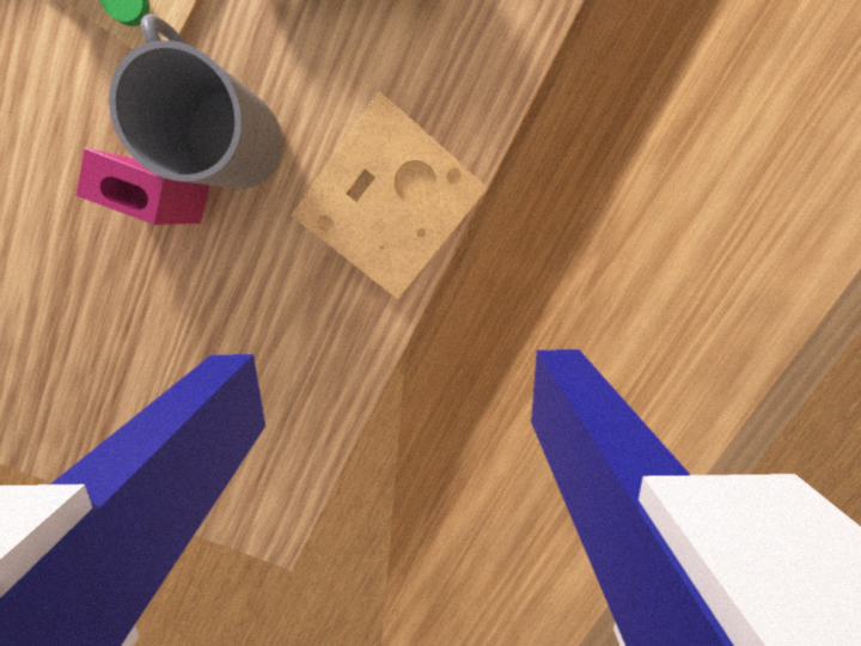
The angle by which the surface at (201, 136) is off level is 0 degrees.
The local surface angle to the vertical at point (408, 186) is 90 degrees.
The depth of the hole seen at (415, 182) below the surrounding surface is 0.6cm.
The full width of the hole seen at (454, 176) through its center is 1.5cm.
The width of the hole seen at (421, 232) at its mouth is 0.9cm.
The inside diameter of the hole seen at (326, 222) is 1.4cm.
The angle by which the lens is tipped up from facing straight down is 15 degrees.
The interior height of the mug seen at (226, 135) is 9.8cm.
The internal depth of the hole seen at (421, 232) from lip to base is 0.4cm.
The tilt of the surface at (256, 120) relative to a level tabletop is 89 degrees.
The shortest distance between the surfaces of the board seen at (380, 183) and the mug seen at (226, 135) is 3.8cm.
